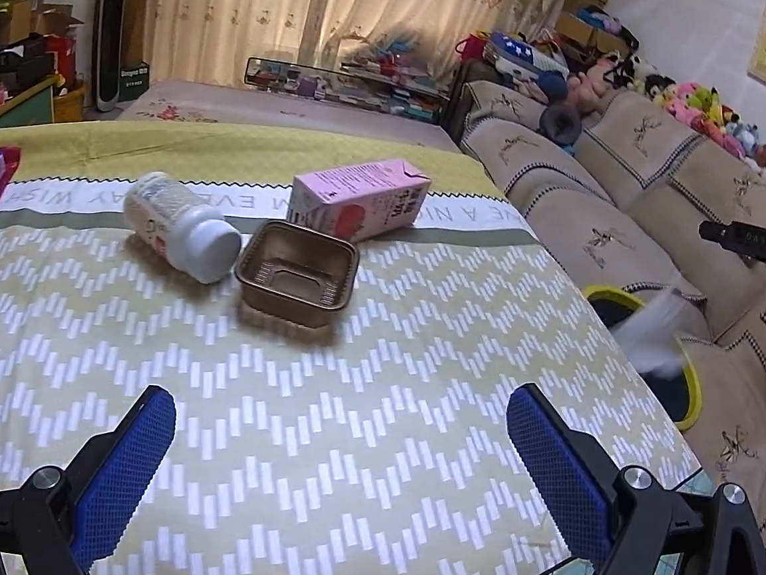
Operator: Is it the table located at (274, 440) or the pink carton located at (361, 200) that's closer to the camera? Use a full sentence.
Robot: From the camera's viewpoint, the closer of the table located at (274, 440) and the pink carton located at (361, 200) is the table.
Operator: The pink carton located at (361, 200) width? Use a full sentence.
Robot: The width across the pink carton located at (361, 200) works out to 6.2 cm.
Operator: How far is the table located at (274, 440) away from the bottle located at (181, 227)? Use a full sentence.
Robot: The actual distance between the table located at (274, 440) and the bottle located at (181, 227) is close to 14.3 cm.
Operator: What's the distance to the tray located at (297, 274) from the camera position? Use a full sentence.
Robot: Measured from the camera, the tray located at (297, 274) is 28.9 cm away.
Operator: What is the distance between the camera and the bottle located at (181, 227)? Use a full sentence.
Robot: Measured from the camera, the bottle located at (181, 227) is 24.9 cm away.
